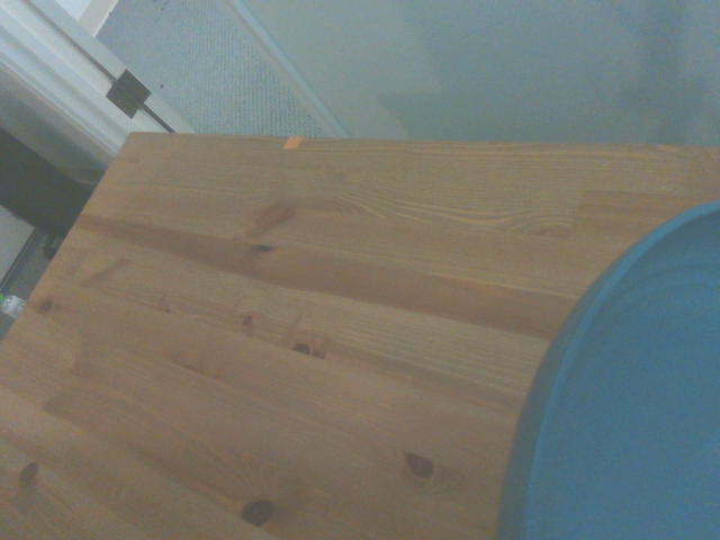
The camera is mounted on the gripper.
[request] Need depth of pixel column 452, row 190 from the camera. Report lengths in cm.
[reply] 59.0 centimeters
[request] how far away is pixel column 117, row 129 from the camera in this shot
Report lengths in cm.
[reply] 203.8 centimeters
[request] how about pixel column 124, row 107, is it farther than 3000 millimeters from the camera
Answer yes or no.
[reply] No
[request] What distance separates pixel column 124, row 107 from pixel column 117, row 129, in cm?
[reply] 7.0 centimeters
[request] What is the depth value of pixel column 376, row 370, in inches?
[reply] 21.3 inches
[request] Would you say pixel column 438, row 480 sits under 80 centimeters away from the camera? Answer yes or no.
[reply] Yes
